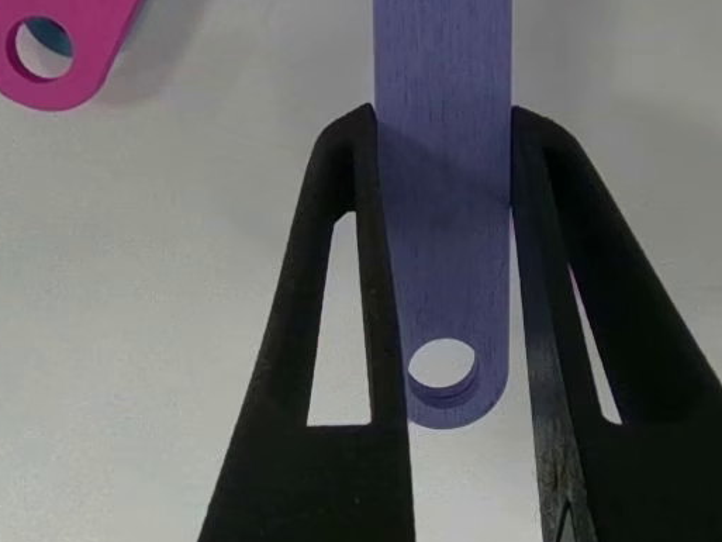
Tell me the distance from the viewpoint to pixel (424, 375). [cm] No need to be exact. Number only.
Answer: 16
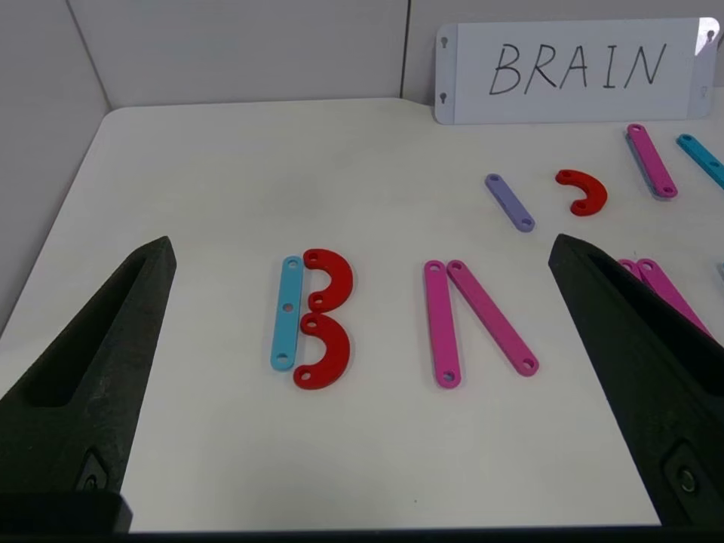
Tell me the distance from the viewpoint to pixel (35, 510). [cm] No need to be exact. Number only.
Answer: 6
